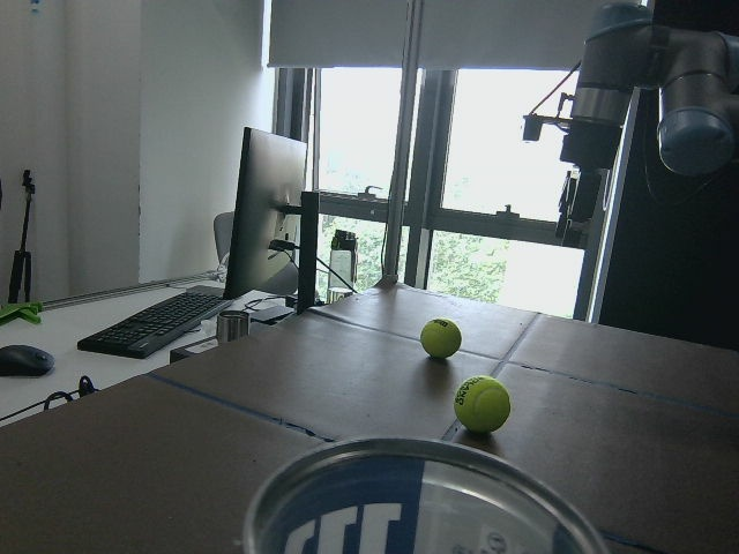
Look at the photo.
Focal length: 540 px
Input: How far should the jaws open to grab the ball at (480, 398) in cm?
Output: around 6.5cm
Input: Please tell me the depth of the ball at (480, 398) as seen from the camera. (Unit: cm)
Output: around 62.9cm
